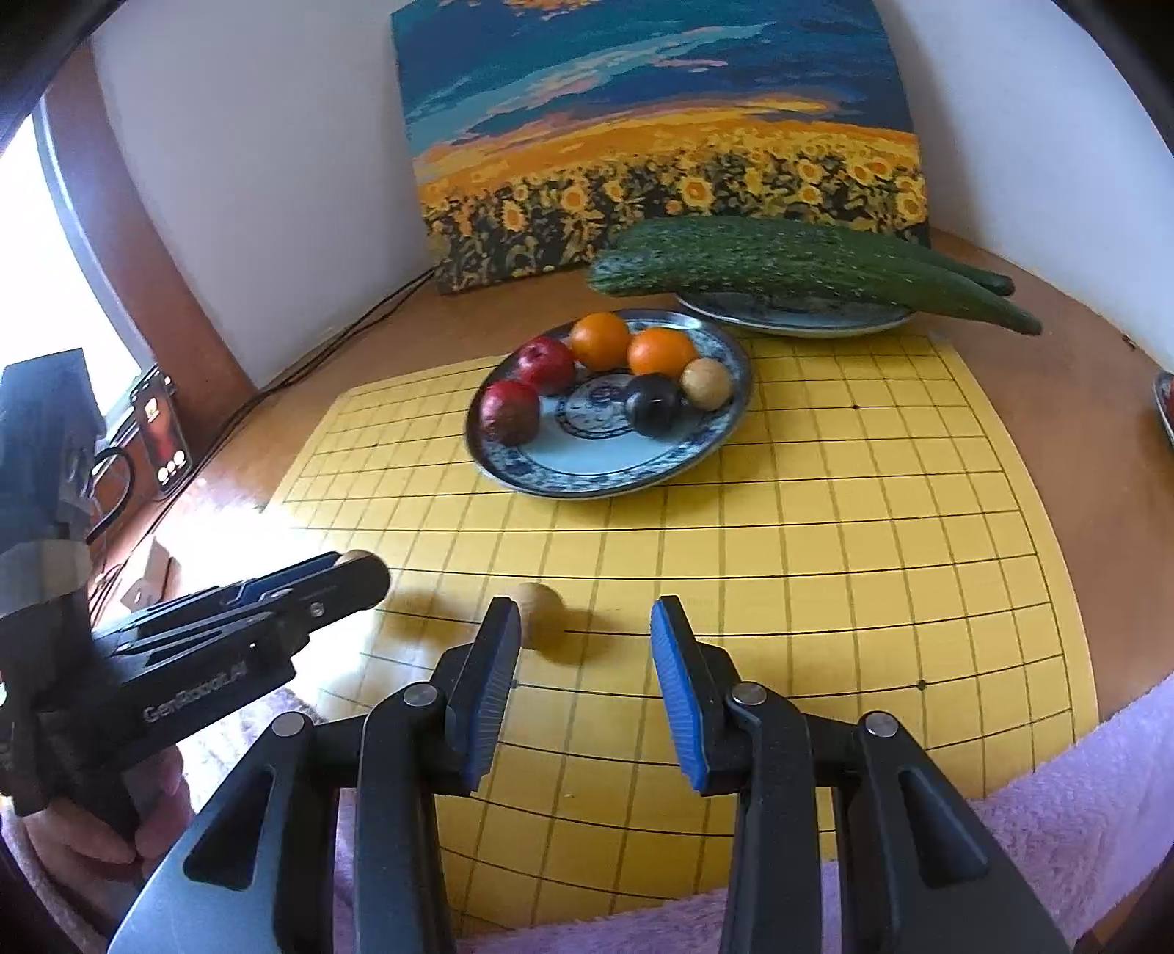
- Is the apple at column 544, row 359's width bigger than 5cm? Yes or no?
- No
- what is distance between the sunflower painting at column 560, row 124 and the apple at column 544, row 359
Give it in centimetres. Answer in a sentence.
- The estimated distance from the apple at column 544, row 359 to the sunflower painting at column 560, row 124 is 28.1cm.
